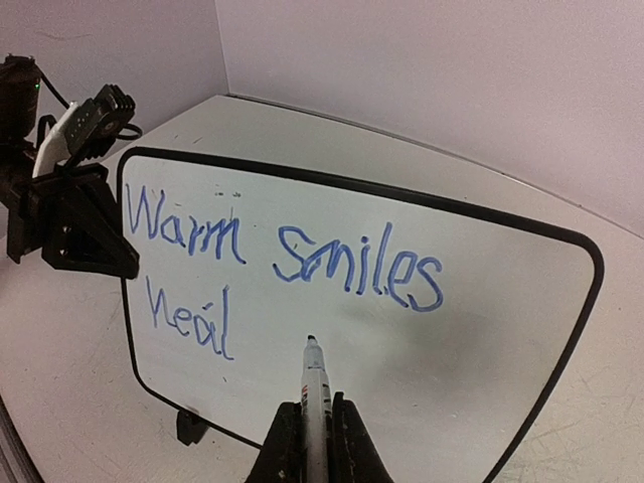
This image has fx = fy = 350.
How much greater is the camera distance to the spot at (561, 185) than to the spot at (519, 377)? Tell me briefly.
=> About 13 in.
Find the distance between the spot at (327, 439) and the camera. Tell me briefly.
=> Its depth is about 3 in.
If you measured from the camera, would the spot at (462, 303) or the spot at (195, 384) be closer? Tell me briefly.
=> The spot at (462, 303) is in front.
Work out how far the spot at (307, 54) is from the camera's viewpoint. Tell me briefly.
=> Roughly 25 in.
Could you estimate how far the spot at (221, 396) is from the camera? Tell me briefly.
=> Close to 9 in.
